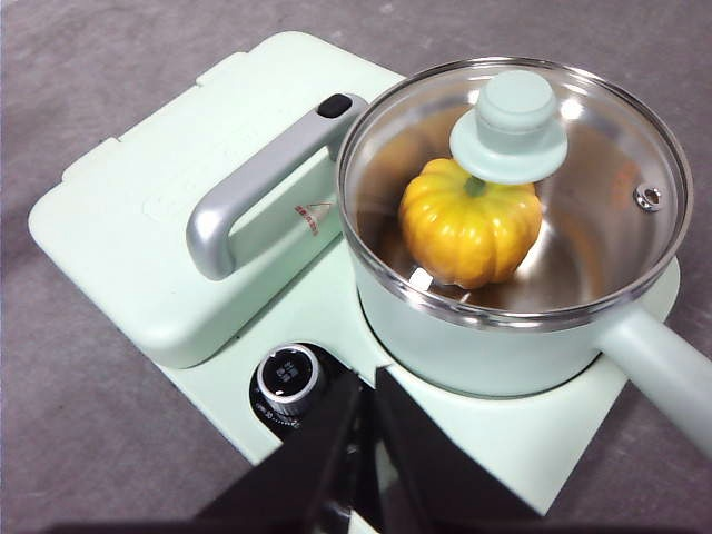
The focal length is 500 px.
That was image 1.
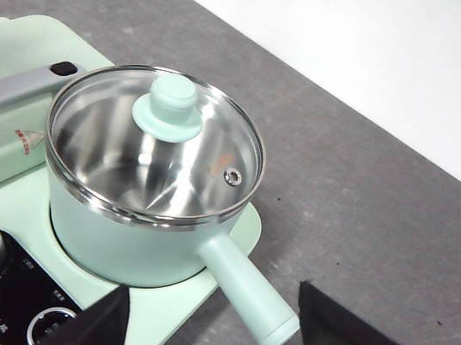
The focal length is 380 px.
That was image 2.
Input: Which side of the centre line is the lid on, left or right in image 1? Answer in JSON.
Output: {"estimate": "right"}
